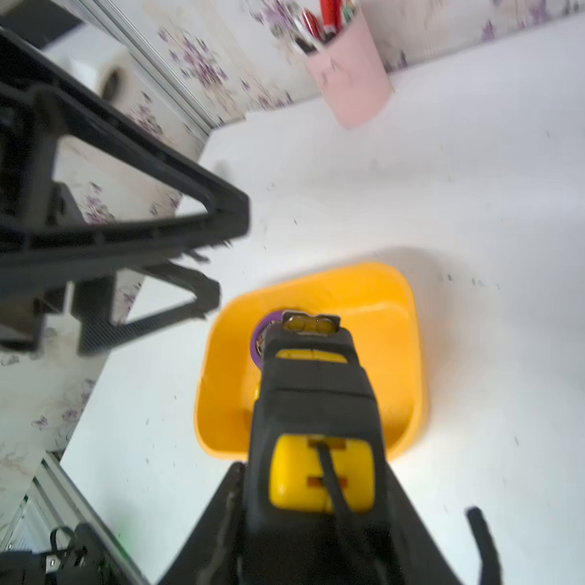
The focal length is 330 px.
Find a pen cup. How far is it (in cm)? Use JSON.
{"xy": [345, 68], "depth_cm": 43.1}
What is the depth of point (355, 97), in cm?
46.4
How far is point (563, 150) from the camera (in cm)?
31.8
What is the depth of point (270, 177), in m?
0.568
